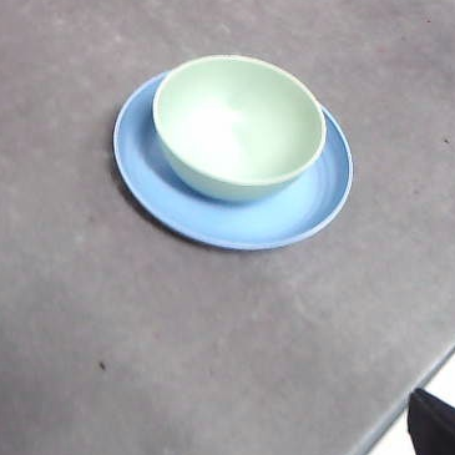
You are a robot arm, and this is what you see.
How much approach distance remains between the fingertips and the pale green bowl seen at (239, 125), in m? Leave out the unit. 0.416
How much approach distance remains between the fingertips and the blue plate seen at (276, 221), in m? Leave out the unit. 0.338
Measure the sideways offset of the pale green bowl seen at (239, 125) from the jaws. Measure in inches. right 1.3
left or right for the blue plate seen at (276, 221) right
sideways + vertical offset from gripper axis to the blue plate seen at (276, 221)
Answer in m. right 0.059, then down 0.050
